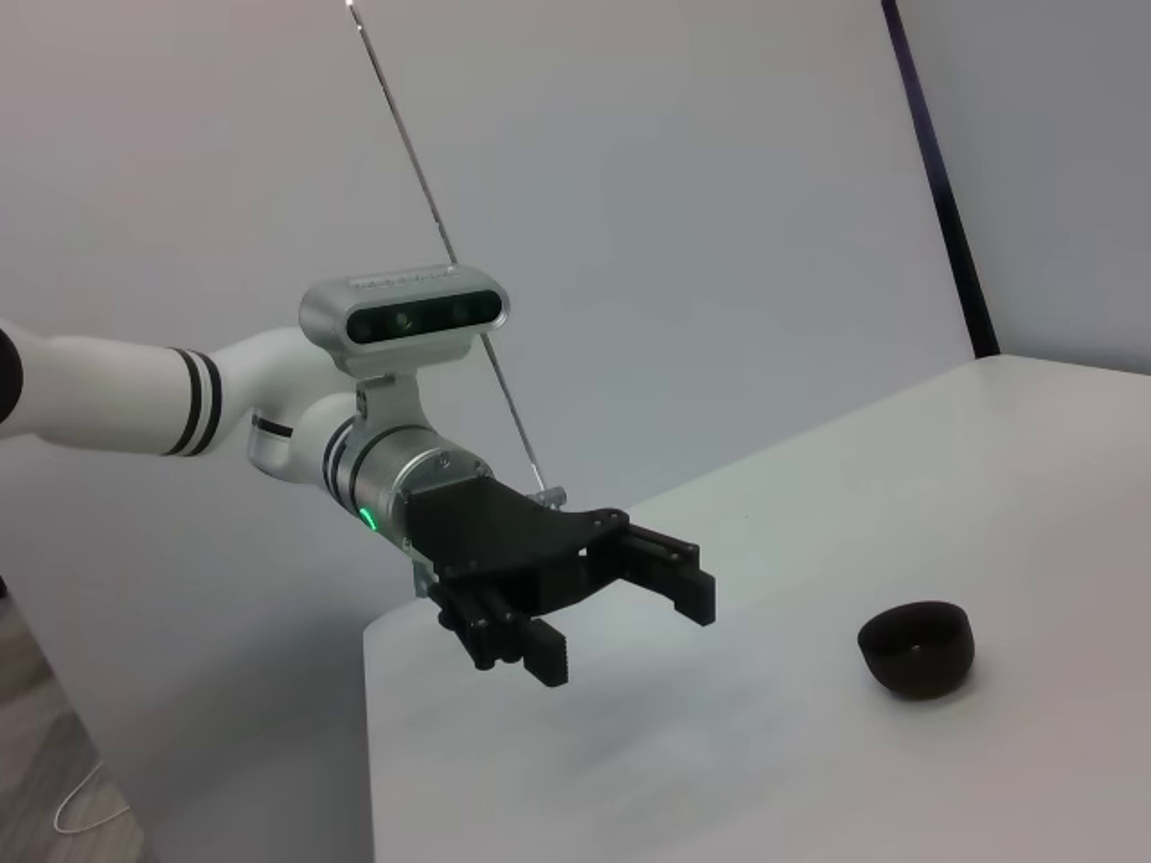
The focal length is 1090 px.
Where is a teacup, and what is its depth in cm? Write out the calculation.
Pixel: (918, 649)
Endpoints: (868, 668), (972, 634)
Size in pixels = √((972 - 868)² + (668 - 634)²) = 109 px
Real size ≈ 5.0 cm
Distance from the camera = focal length × real size / size in pixels = 1090 × 5.0 / 109 = 50.0 cm
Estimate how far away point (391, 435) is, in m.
0.573
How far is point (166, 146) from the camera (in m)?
0.776
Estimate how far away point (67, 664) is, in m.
0.826
